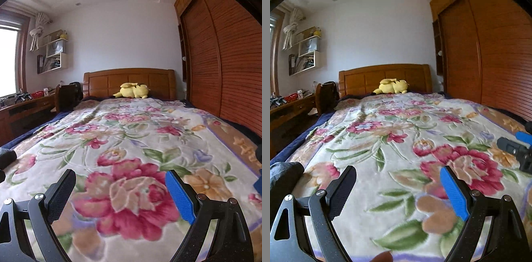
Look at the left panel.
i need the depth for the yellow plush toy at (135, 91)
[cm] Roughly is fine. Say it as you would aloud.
one hundred forty-nine centimetres
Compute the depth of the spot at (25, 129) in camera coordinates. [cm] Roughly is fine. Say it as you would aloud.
one hundred eleven centimetres
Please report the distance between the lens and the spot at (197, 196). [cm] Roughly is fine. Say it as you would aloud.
seven centimetres
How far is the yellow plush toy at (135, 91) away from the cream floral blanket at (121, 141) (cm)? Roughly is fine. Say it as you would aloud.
one hundred ten centimetres
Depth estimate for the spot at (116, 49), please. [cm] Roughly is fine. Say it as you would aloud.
one hundred sixty-one centimetres
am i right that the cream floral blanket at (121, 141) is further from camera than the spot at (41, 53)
no
